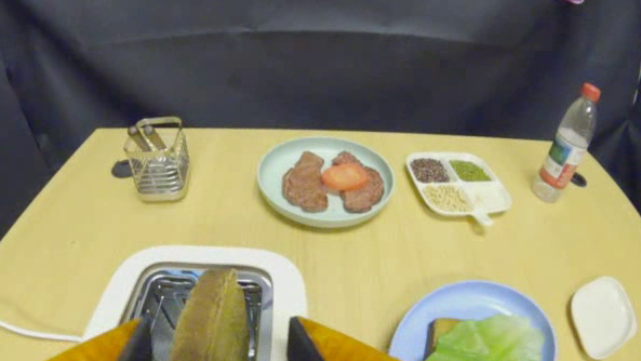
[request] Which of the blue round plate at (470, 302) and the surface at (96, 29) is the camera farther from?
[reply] The surface at (96, 29).
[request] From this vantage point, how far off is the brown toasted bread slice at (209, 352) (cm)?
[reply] 10.1 cm.
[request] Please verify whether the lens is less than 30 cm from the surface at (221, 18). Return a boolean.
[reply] False
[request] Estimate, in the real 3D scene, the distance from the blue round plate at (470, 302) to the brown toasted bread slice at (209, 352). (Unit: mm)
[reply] 336 mm.
